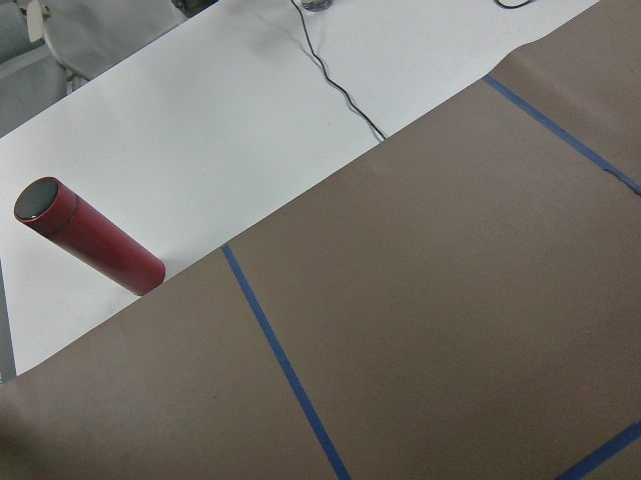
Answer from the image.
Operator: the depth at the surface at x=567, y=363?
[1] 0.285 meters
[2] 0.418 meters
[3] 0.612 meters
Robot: 2
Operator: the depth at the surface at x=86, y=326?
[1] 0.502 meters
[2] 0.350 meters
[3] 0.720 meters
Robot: 3
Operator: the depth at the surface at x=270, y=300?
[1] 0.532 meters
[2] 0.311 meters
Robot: 1
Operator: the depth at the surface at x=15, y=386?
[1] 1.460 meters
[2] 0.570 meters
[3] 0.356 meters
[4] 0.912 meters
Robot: 2
